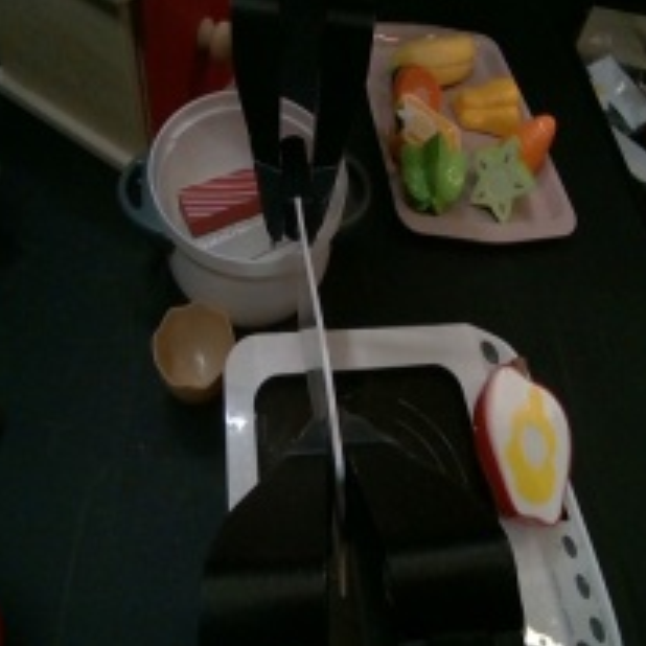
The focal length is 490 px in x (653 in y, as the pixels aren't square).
> How far away from the viewer does the surface at (177,261) sit? Measure in inches. Answer in a sentence.
I'd estimate 10.0 inches.
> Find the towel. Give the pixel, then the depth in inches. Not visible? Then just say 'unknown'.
unknown
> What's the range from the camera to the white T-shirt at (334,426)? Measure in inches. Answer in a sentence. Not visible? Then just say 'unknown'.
unknown
> What's the length of the vector from the white pot at (236,290) to the surface at (628,114)? Measure in inches. Tell me briefly. Not visible? Then just say 'unknown'.
Roughly 17.1 inches in a straight line.
> Tell me the distance between the camera and the surface at (377,305). Measure in inches. Tell me briefly.
About 11.3 inches.
